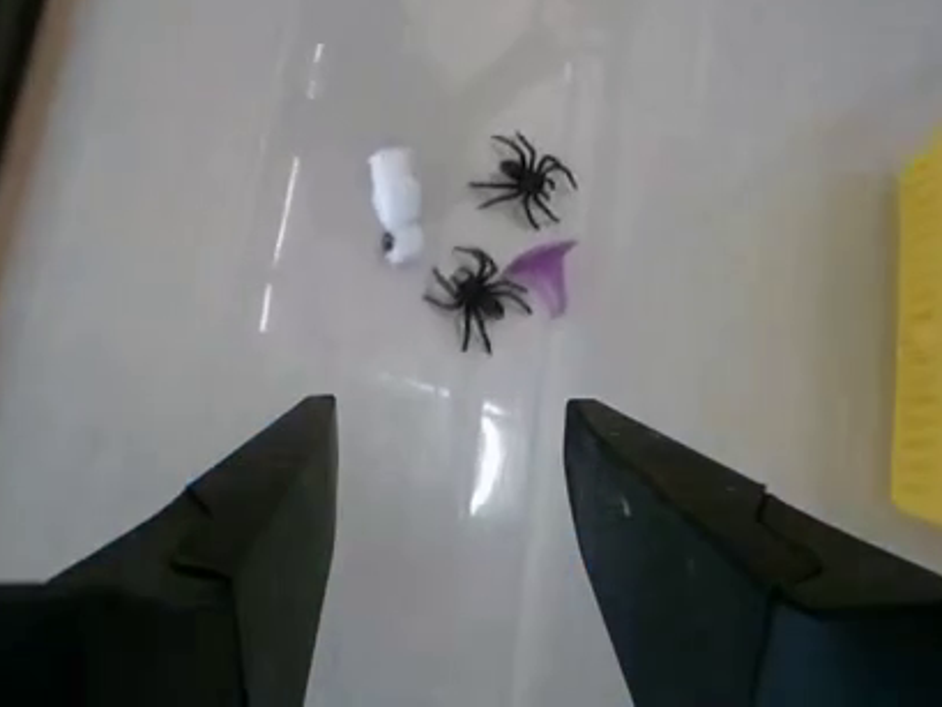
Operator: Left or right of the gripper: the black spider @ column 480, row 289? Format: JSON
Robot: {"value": "right"}
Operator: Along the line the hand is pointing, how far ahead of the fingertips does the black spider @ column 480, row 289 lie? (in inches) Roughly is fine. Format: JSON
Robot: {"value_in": 5}
